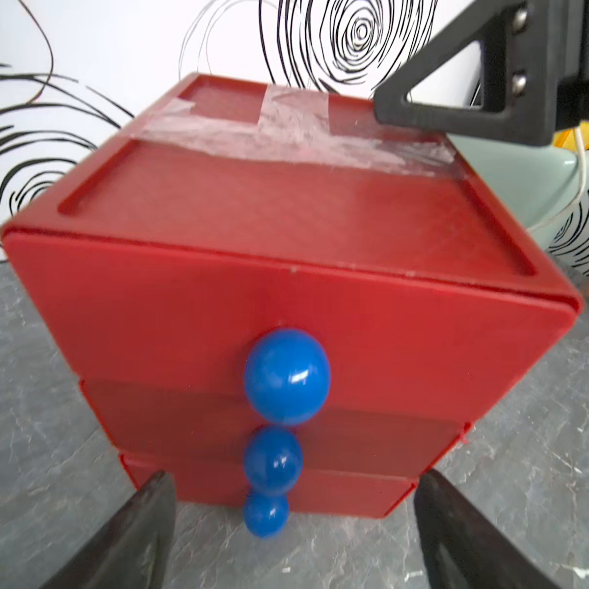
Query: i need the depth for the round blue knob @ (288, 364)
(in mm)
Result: around 106 millimeters
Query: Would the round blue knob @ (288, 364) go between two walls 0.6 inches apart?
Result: no
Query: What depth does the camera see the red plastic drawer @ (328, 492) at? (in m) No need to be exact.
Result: around 0.22 meters
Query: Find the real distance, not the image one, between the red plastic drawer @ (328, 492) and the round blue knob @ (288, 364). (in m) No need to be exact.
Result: around 0.15 meters
